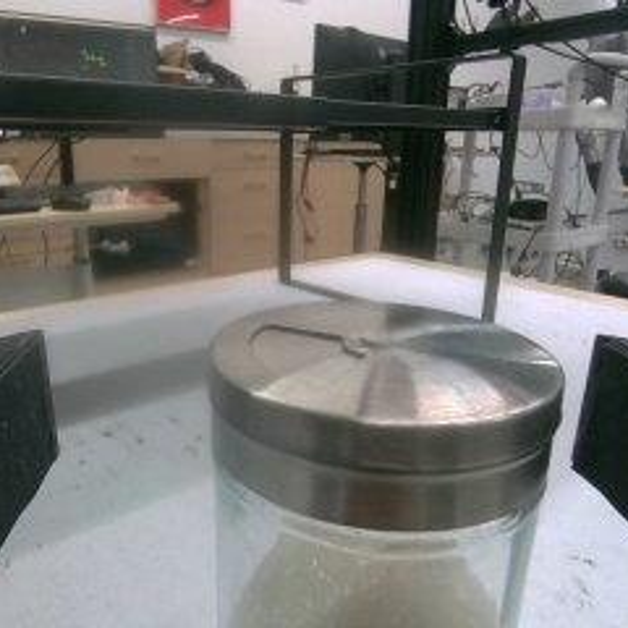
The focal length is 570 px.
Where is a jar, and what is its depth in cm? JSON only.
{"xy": [380, 459], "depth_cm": 6.2}
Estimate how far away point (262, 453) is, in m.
0.069
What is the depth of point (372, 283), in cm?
52.9
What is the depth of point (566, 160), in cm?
152.7
